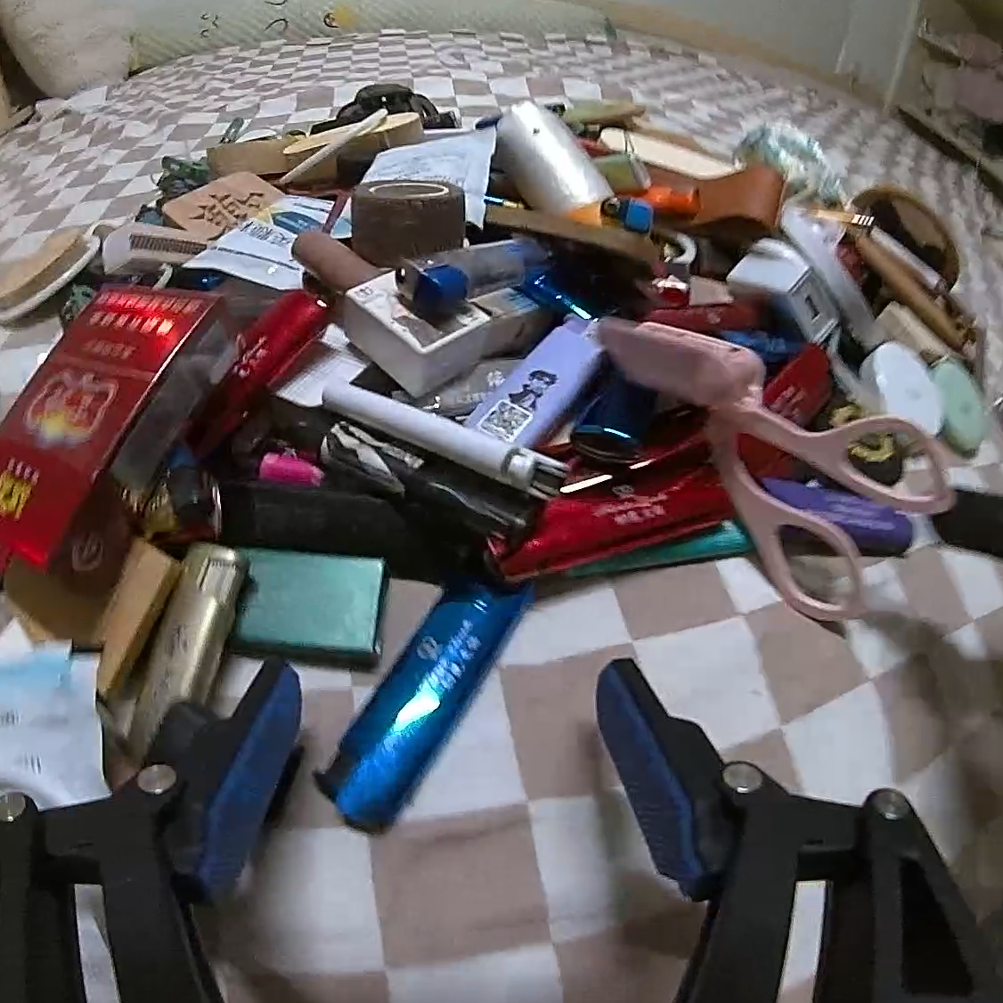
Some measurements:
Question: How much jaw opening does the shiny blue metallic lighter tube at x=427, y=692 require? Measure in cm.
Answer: 2.1 cm

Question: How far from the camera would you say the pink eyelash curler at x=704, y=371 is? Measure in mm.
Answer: 137 mm

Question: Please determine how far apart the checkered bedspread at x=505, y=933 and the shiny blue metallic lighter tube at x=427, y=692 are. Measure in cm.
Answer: 6.4 cm

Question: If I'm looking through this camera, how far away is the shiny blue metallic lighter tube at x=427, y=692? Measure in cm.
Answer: 13.2 cm

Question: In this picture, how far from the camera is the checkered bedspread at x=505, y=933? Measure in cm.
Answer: 10.1 cm

